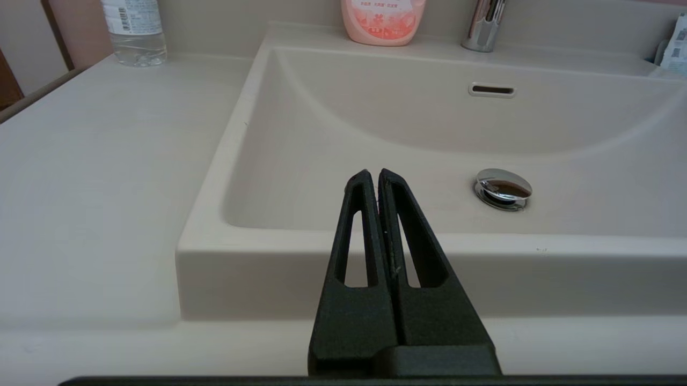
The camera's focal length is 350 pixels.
The drain plug near 502,188: how wide? Report lengths in centimetres. Tell me briefly.
Answer:
6.3 cm, roughly.
